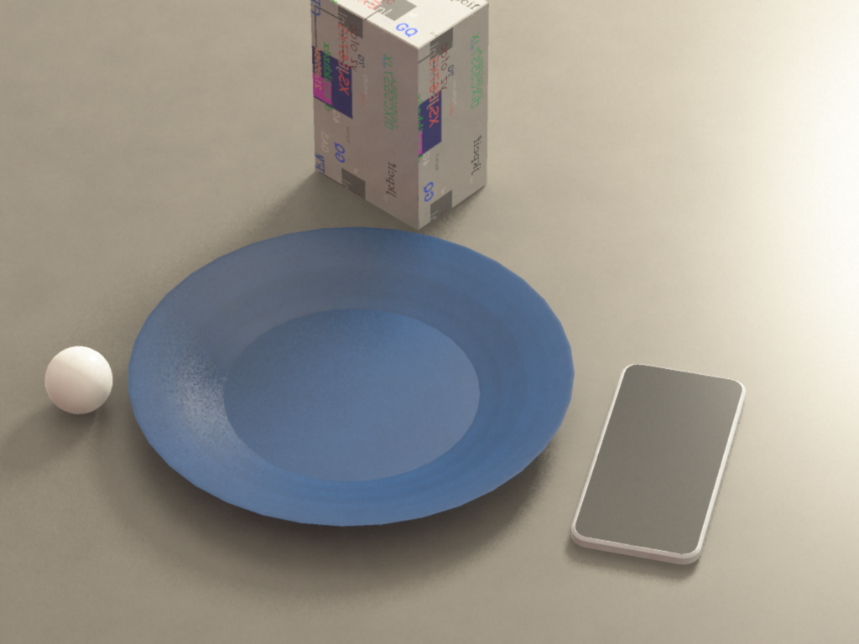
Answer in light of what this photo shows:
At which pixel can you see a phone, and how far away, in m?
(658, 464), 2.212 m

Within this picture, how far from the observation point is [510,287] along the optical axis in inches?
91.04

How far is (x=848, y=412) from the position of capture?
2257 millimetres

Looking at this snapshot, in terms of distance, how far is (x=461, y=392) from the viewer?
2.27m

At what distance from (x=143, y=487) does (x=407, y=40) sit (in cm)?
31.8

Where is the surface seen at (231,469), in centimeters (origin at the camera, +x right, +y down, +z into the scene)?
(-11.5, 8.5, 220.4)

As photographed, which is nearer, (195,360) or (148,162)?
(195,360)

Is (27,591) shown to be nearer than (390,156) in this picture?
Yes

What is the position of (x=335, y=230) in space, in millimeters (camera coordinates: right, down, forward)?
(-58, -57, 2350)

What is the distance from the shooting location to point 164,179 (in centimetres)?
242.2

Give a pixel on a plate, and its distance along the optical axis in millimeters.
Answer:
(351, 376), 2276 millimeters

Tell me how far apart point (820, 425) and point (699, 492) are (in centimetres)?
10.1

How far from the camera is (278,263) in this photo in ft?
7.66

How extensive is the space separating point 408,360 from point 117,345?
0.18 m

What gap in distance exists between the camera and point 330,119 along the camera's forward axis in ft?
7.83

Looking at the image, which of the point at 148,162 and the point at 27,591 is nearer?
the point at 27,591

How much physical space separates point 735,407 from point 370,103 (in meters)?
0.30

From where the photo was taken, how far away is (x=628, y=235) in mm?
2381

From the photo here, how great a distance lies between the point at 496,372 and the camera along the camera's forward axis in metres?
2.27
